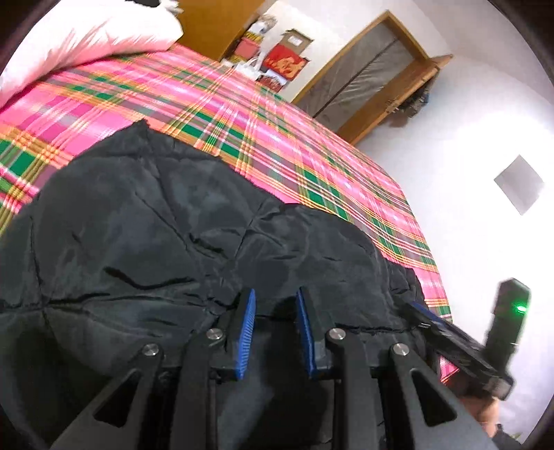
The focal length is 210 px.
Query: From where this photo was taken, how far away is the point at (245, 223)? [centimeters]
Result: ~14.2 cm
Query: Tell me how far it is between the point at (90, 264) and the point at (231, 75). [centimeters]
Result: ~85.1 cm
Query: quick q: the point at (114, 293) farther from cam than the point at (307, 75)? Write 1 for yes and 0 for no.
Result: 0
Query: Camera distance of the point at (231, 75)? [centimeters]
Result: ~63.7 cm
Query: From this vantage point, how far off is the point at (276, 75)? [centimeters]
Result: ~176.9 cm
